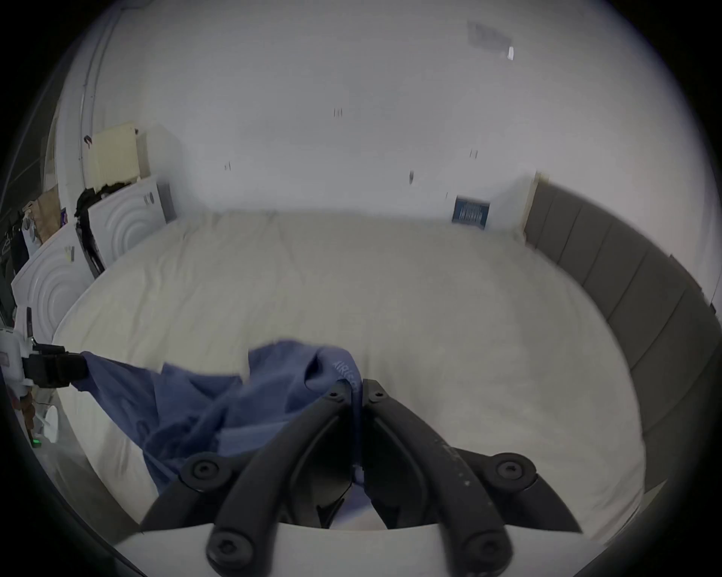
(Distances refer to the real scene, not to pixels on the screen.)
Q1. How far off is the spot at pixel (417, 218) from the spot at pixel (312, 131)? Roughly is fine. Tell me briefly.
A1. The distance is about 0.65 m.

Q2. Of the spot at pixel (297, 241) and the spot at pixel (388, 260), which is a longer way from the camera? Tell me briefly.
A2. The spot at pixel (297, 241) is further.

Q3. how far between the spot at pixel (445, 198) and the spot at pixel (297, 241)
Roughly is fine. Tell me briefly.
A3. Roughly 0.70 m.

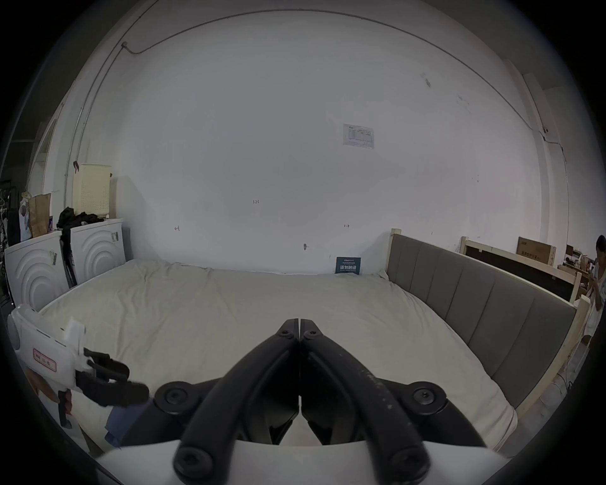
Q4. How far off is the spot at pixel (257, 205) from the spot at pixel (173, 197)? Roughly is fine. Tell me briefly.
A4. The distance is about 0.69 m.

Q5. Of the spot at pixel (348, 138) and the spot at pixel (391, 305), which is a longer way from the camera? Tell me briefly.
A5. The spot at pixel (348, 138) is further.

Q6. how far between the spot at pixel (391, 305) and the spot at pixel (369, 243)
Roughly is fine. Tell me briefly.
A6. Roughly 0.55 m.

